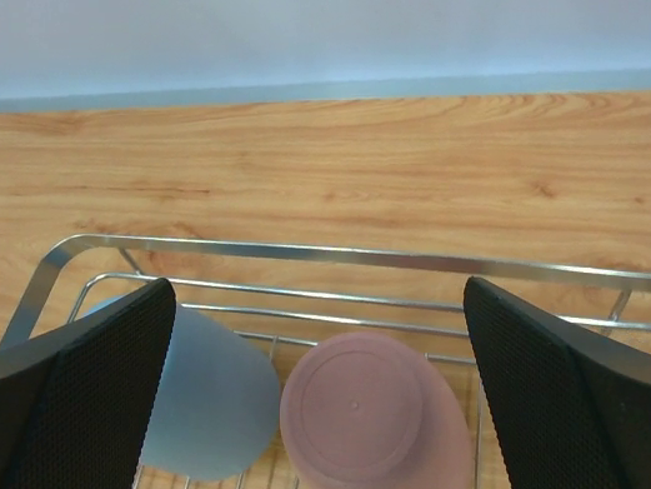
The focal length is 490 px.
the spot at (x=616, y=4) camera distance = 32.6cm
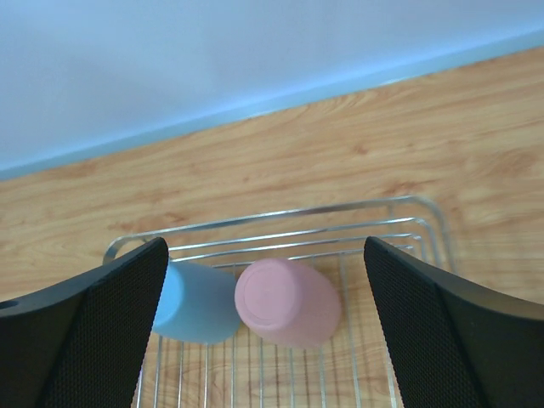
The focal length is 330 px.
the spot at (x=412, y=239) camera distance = 34.4cm
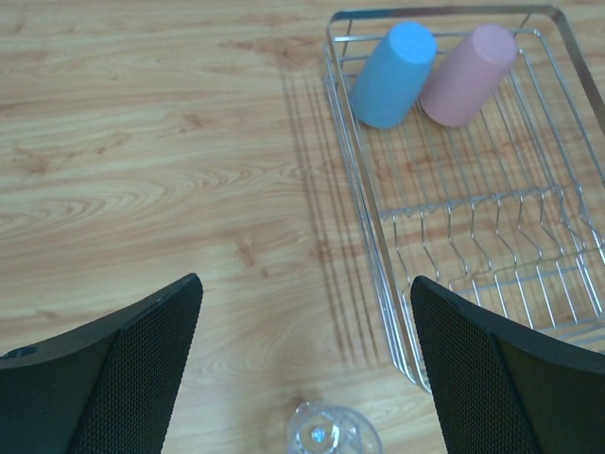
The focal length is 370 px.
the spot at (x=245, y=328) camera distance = 40.2cm
